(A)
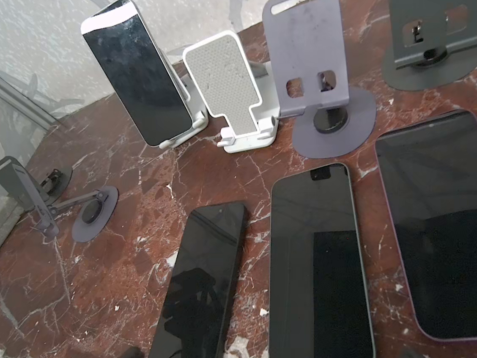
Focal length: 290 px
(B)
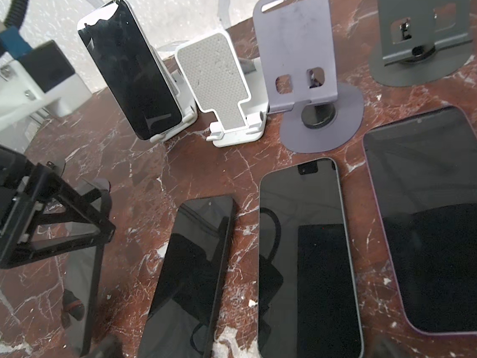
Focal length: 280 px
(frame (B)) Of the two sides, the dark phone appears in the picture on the left.
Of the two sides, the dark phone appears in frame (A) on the left.
